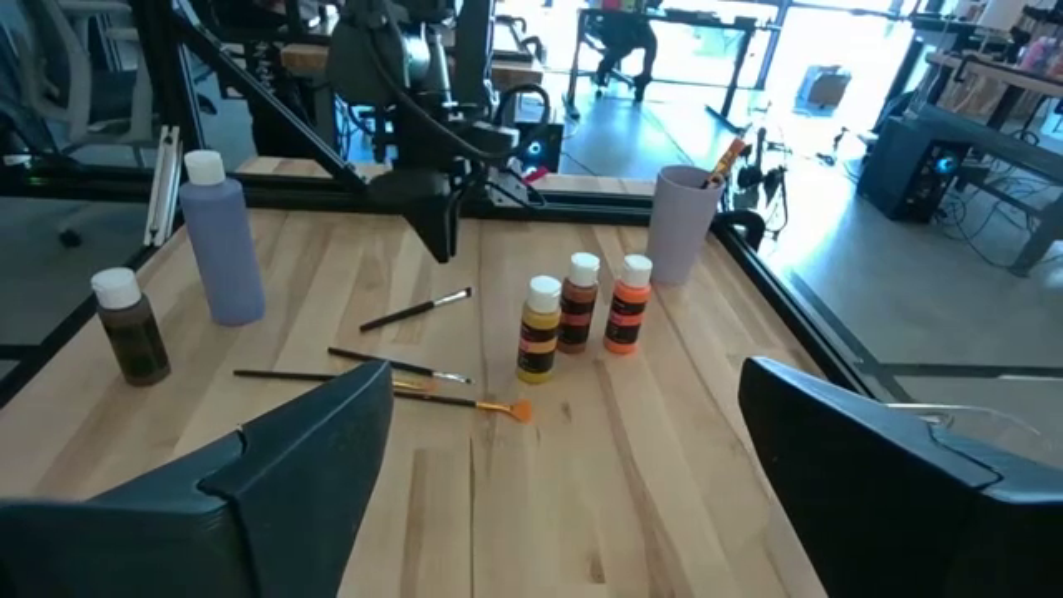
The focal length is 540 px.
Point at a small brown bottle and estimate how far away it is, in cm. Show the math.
Position in the image: (123, 309)
Endpoints: (108, 270), (153, 382)
Size in the image = √((153 − 108)² + (382 − 270)²) = 121 px
Actual size ≈ 10.0 cm
Distance = focal length × actual size ÷ size in the image = 540 × 10.0 ÷ 121 = 44.6 cm
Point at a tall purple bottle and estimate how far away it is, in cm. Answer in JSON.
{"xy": [211, 193], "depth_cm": 45.5}
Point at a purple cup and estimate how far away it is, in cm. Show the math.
Position in the image: (685, 201)
Endpoints: (665, 284), (694, 167)
Size in the image = √((694 − 665)² + (284 − 167)²) = 121 px
Actual size ≈ 14.3 cm
Distance = focal length × actual size ÷ size in the image = 540 × 14.3 ÷ 121 = 63.8 cm
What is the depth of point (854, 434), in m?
0.078
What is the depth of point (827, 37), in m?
4.172
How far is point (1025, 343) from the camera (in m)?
2.166
